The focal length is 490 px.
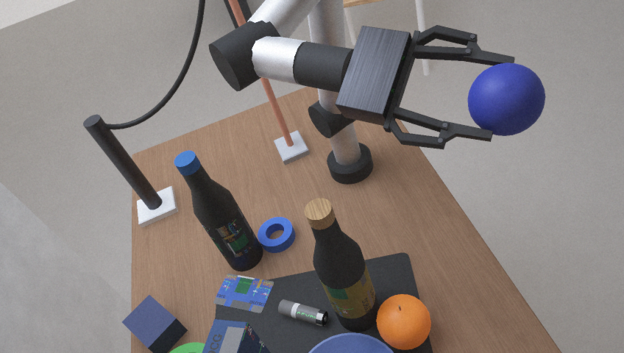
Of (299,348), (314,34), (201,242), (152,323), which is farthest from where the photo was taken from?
(201,242)

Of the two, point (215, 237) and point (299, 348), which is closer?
point (299, 348)

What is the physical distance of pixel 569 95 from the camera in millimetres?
2051

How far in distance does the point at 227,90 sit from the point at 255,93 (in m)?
0.193

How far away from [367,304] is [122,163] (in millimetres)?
483

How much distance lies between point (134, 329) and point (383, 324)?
369 millimetres

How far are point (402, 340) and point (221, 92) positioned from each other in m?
2.363

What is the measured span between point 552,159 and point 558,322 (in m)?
0.667

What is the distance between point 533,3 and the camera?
101.11 inches

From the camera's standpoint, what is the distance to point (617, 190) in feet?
5.525

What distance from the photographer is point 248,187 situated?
0.911 meters

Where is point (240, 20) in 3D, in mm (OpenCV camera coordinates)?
(-109, -239, 748)

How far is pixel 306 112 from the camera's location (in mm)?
1022

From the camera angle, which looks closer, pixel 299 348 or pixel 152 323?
pixel 299 348

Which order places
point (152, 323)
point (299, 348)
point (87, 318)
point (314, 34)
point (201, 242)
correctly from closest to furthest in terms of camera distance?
point (314, 34)
point (299, 348)
point (152, 323)
point (201, 242)
point (87, 318)

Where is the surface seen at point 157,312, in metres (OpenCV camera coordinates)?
(-0.230, 0.202, 0.722)

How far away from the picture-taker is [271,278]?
0.758 m

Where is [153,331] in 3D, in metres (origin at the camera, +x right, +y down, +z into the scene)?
(-0.229, 0.223, 0.701)

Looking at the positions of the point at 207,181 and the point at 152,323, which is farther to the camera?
the point at 152,323

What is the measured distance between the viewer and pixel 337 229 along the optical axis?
0.533 meters

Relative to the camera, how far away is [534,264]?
62.18 inches

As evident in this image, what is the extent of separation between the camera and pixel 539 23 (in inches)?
96.03
